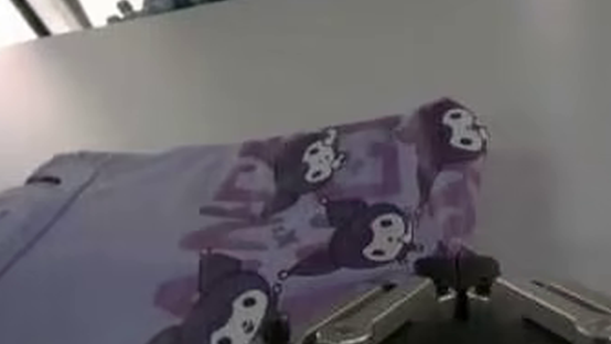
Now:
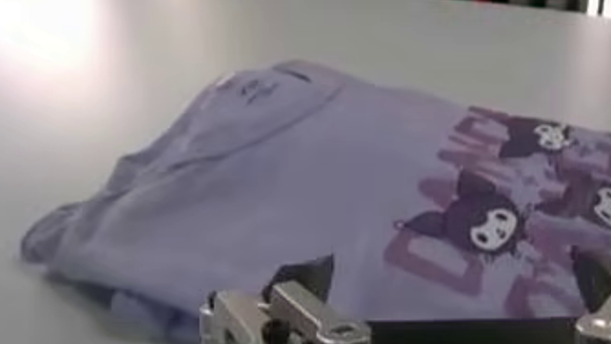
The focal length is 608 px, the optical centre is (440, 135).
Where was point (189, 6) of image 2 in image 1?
[91, 68]
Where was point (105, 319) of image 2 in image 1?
out of view
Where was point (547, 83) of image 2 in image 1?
[496, 39]
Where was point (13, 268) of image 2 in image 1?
out of view
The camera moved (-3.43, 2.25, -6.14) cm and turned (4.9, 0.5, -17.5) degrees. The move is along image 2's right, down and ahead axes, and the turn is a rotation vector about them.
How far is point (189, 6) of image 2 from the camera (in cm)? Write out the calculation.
Match in image 1: (91, 68)
Lens distortion: small
With the camera's turn undone = (91, 68) rotated by (-4.9, -0.5, 17.5) degrees = (117, 18)
Shift in x = 117 - 189 = -72 px
Pixels from centre = 117 - 440 = -323 px
Depth = (focal length · move right - pixels from centre · move ahead) / shift = (608 · (-3.43) - (-323) · (-6.14)) / (-72) = (-2085.44 - 1983.22) / (-72) = -4068.66 / (-72) = 56.5 cm
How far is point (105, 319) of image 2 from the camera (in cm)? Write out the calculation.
Match in image 1: out of view, so can't triangulate
Estimated depth ≈ 26.5 cm
